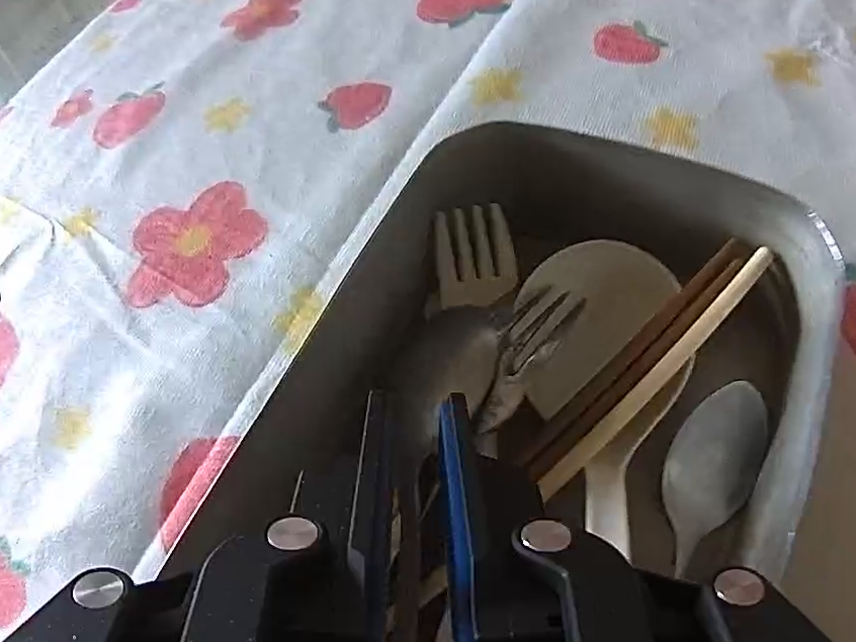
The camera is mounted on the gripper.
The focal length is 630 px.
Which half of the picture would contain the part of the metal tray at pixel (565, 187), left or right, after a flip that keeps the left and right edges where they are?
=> right
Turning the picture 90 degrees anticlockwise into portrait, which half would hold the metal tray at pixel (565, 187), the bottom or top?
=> top
